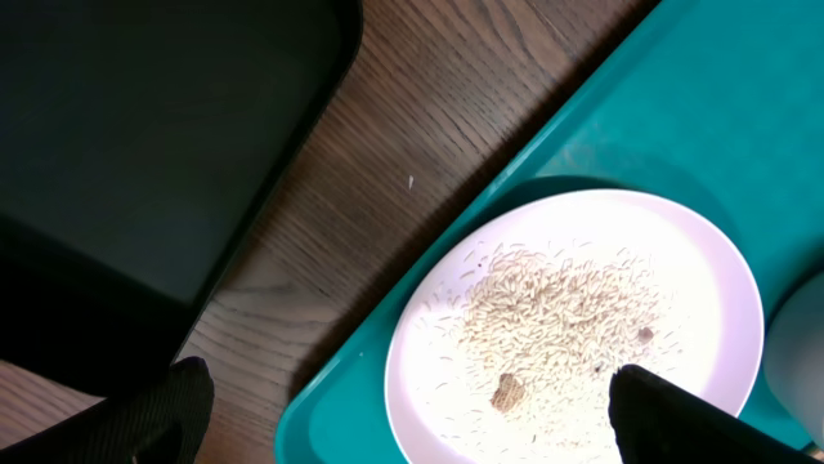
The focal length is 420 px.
depth of the bowl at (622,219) (m):
0.19
the bowl lateral side vs the fingertips:
right
